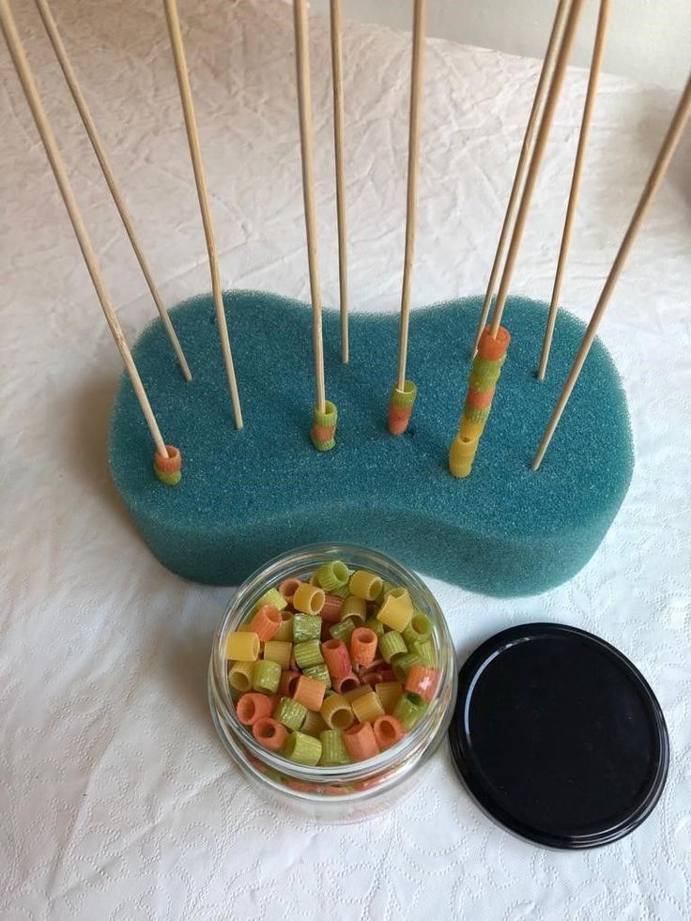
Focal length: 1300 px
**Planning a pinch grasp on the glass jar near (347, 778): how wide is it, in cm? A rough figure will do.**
8 centimetres

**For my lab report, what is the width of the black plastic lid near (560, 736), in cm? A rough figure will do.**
8 centimetres

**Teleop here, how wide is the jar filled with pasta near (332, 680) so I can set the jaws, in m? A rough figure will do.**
0.08 metres

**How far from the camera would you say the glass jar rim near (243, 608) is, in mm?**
454 millimetres

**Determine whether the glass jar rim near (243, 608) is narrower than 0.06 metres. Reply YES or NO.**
NO

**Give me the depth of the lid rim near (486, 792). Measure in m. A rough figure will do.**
0.44 metres

